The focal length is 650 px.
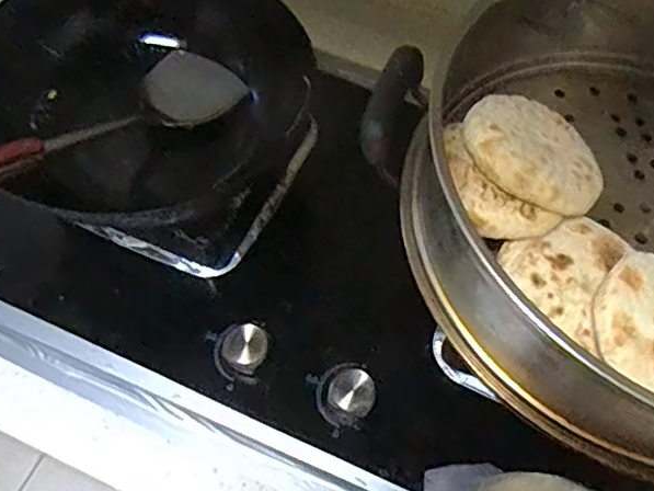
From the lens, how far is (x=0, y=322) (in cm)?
60.3

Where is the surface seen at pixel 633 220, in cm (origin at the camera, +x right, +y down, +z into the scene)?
(22.7, -1.8, 47.5)

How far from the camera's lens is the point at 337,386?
54.0 cm

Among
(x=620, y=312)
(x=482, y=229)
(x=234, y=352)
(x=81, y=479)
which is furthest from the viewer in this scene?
(x=81, y=479)

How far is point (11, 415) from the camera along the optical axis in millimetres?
558

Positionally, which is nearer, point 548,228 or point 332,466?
point 548,228

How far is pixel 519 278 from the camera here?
1.353 feet

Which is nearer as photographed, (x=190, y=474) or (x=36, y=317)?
(x=190, y=474)

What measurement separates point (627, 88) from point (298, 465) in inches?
16.49

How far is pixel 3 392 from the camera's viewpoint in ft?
1.86

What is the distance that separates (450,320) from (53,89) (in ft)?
1.46

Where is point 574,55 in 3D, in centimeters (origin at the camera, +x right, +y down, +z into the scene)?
(20.3, -15.6, 52.6)

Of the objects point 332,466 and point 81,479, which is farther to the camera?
point 81,479

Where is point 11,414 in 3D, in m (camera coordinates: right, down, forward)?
(-0.271, 0.146, 0.558)

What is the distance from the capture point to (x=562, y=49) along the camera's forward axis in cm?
52.2

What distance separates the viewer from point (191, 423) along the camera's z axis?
554 mm

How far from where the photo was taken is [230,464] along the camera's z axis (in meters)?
0.54

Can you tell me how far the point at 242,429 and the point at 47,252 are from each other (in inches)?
10.10

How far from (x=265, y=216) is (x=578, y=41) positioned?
0.33 meters

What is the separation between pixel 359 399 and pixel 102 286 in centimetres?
26.9

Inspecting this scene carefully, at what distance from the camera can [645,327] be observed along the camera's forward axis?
38.6cm

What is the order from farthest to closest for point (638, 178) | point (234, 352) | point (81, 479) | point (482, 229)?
point (81, 479) > point (234, 352) > point (638, 178) > point (482, 229)

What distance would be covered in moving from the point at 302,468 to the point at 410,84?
318 millimetres
